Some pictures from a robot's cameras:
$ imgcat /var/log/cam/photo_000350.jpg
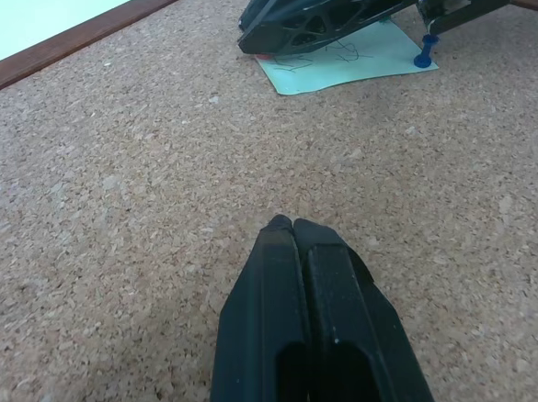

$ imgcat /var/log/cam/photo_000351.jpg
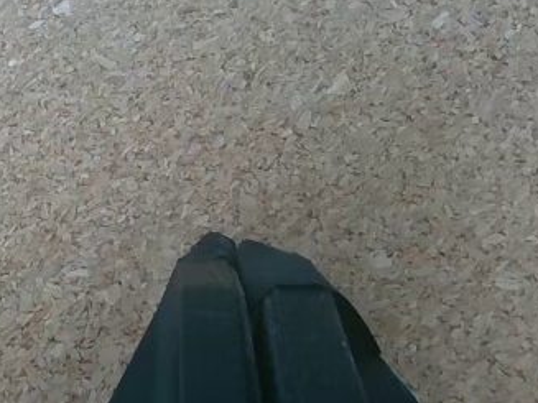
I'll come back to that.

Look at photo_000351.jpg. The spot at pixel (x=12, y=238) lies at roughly 10.9 centimetres from the camera.
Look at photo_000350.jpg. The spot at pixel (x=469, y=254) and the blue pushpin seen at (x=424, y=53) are 9.7 centimetres apart.
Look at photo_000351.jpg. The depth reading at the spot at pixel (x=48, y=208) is 11.1 centimetres.
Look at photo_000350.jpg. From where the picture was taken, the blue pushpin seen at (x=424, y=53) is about 15.9 centimetres away.
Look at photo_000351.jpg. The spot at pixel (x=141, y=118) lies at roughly 12.1 centimetres from the camera.
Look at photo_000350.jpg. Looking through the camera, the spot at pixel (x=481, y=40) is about 17.6 centimetres away.
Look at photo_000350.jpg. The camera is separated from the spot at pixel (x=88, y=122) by 14.0 centimetres.
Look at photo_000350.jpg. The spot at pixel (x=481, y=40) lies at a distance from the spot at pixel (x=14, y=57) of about 22.2 centimetres.
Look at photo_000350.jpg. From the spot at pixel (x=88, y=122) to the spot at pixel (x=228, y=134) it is 5.6 centimetres.
